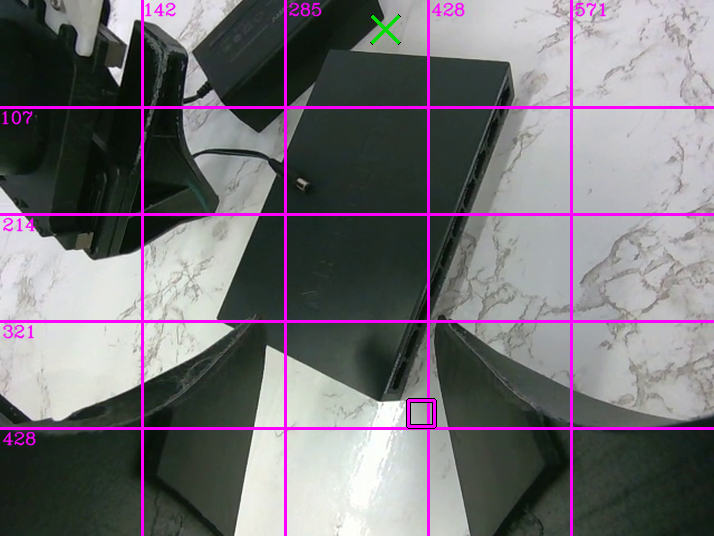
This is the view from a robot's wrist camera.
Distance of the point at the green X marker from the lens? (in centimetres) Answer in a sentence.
The camera is 25.8 cm from the point at the green X marker.
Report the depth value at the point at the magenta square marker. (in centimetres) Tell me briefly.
Close to 19.5 cm.
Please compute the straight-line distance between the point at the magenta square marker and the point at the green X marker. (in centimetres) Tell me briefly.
roughly 21.7 cm
